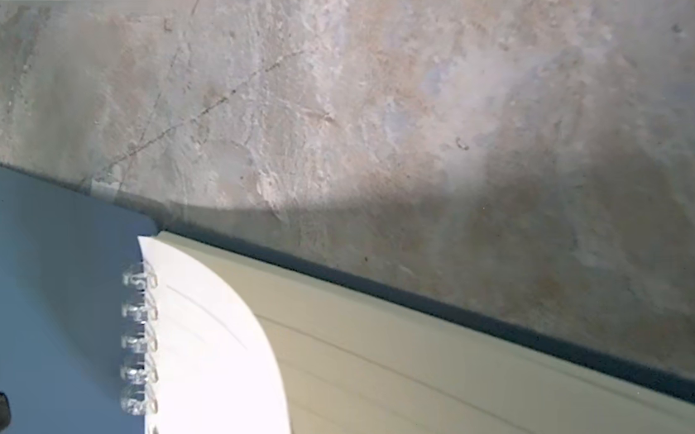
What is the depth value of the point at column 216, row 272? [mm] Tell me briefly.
About 163 mm.
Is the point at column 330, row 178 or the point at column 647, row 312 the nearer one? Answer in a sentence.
Pretty sure it's the point at column 647, row 312.
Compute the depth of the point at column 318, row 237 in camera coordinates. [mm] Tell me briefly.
Approximately 146 mm.
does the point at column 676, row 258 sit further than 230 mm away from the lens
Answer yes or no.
no
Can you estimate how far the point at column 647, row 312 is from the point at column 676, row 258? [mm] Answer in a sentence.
It comes to 11 mm.
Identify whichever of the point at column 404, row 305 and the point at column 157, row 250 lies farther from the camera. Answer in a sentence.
The farther one is the point at column 157, row 250.
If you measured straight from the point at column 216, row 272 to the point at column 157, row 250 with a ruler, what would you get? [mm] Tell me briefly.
Estimated: 26 mm.
